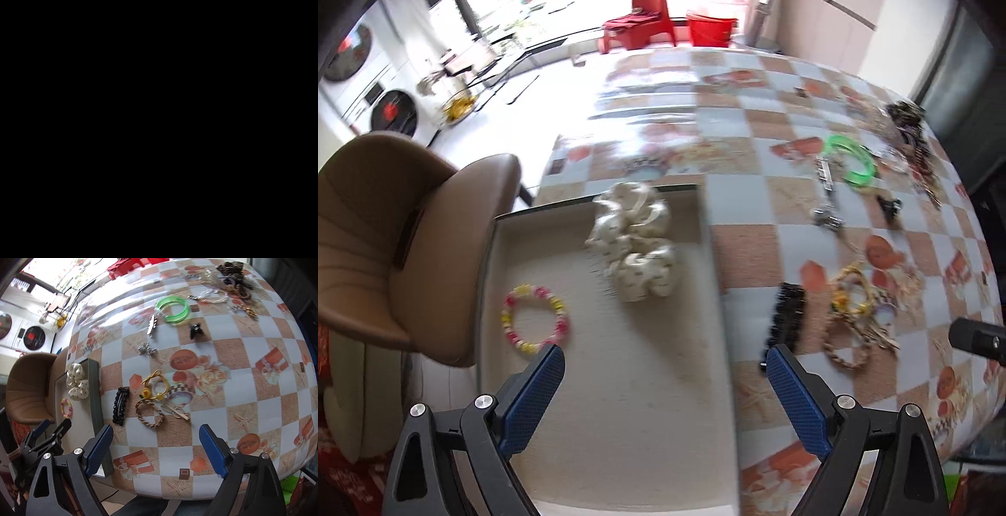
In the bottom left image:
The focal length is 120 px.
Tell me which of the black beaded hair clip near (x=121, y=406) and the checked tablecloth near (x=248, y=384) is more distant from the lens.
=> The black beaded hair clip.
How much does the black beaded hair clip near (x=121, y=406) measure along its longest side in cm?
=> About 8.2 cm.
